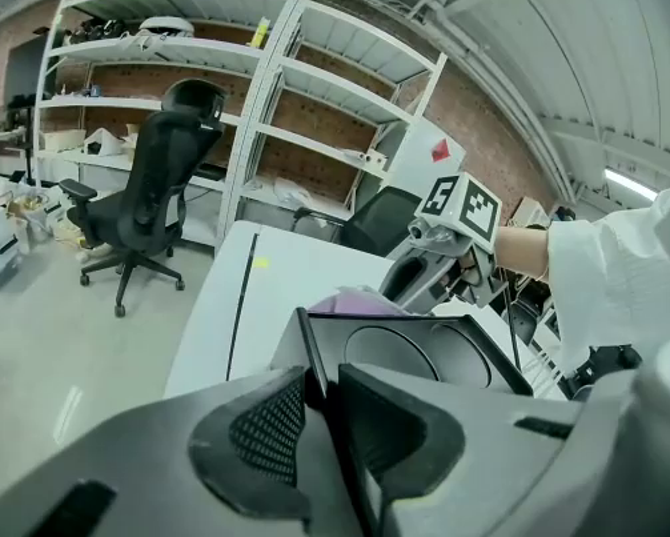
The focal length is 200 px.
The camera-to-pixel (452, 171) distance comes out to 58 inches.
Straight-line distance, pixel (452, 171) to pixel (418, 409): 75 inches.
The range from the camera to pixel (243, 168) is 45 inches.
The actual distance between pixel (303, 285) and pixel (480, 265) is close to 9 inches.
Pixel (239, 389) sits 3 inches from the camera.
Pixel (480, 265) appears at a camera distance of 8 inches.
